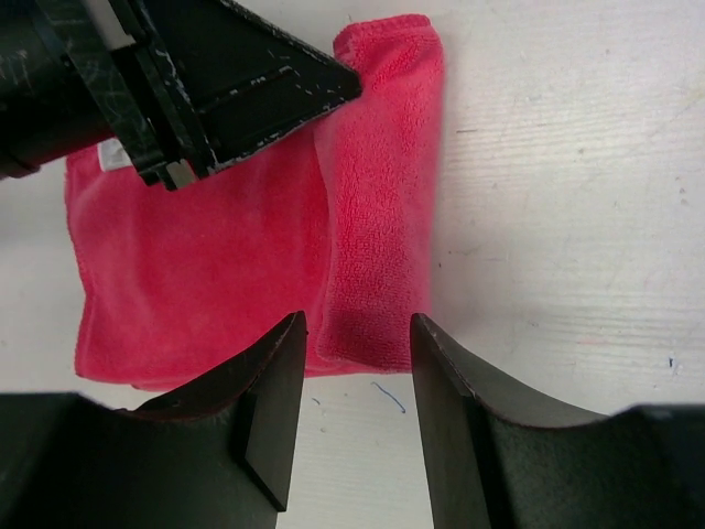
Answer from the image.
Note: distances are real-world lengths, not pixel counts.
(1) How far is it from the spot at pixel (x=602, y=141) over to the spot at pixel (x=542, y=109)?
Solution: 30 mm
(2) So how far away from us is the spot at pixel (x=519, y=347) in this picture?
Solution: 215 mm
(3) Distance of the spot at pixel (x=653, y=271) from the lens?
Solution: 193 mm
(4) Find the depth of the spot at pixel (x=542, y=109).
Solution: 196 mm
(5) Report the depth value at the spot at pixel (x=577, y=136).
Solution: 194 mm
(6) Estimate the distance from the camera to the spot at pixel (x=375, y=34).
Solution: 186 mm
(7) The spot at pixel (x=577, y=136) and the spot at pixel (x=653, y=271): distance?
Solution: 70 mm
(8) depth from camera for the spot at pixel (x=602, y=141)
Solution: 191 mm
